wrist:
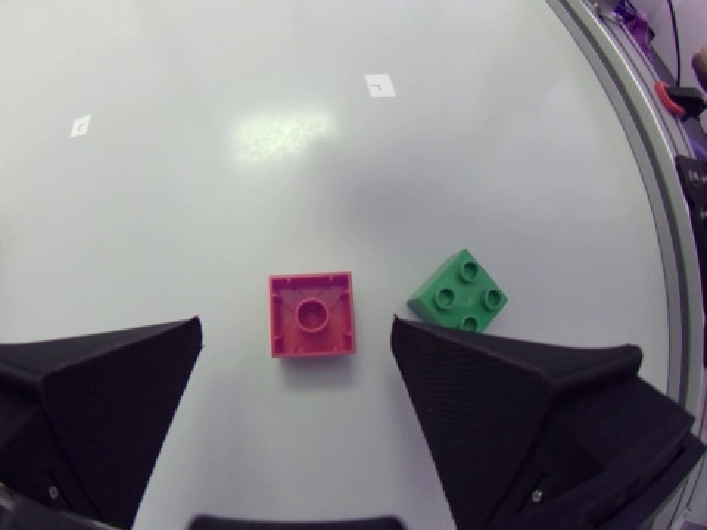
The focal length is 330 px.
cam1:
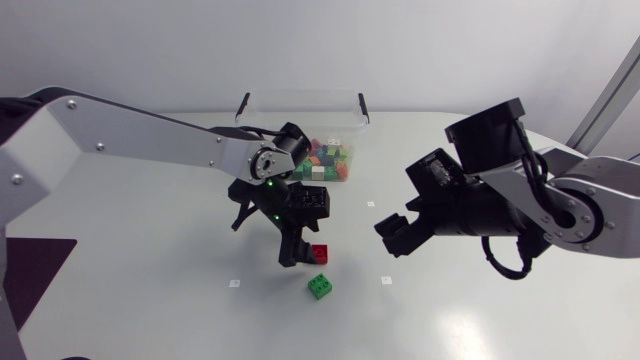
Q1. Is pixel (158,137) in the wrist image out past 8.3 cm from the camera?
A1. Yes.

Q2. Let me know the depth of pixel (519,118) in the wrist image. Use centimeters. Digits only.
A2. 18.3

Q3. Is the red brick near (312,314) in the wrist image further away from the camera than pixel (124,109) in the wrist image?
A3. No.

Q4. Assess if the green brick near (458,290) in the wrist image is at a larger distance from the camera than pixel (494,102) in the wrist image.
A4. No.

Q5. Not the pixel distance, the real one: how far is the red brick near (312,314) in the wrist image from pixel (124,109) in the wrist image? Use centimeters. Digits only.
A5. 17.1

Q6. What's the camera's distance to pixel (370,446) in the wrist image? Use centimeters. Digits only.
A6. 13.7

